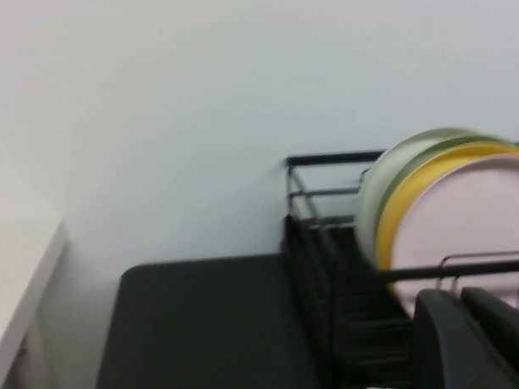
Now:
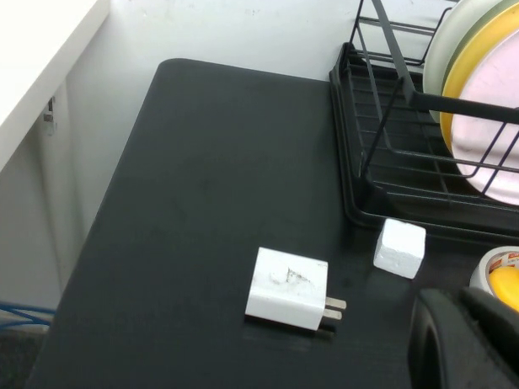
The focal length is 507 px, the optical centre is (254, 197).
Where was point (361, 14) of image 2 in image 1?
[293, 191]
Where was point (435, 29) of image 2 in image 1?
[358, 187]
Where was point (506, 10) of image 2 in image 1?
[407, 181]
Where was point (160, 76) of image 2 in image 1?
[124, 288]
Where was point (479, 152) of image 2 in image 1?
hidden
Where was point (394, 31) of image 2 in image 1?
[324, 198]
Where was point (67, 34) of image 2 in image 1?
[31, 276]
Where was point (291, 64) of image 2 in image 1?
[243, 244]
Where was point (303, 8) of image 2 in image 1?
[242, 197]
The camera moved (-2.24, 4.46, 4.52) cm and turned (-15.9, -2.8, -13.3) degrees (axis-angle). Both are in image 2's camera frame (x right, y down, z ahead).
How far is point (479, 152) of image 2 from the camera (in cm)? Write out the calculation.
Match in image 1: hidden, so can't triangulate
Depth by eye ~ 48.7 cm
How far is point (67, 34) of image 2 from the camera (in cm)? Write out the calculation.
Match in image 1: (31, 276)
Lens distortion: small
Without the rotation = (31, 276) rotated by (15.9, 2.8, 13.3) degrees = (62, 85)
Shift in y = 85 - 34 = 51 px
Pixels from centre = 85 - 197 = -112 px
Depth = (focal length * move down - pixels from centre * move ahead) / shift = (507 * 4.46 - (-112) * 4.52) / 51 = (2261.22 - (-506.24)) / 51 = 2767.46 / 51 = 54.3 cm
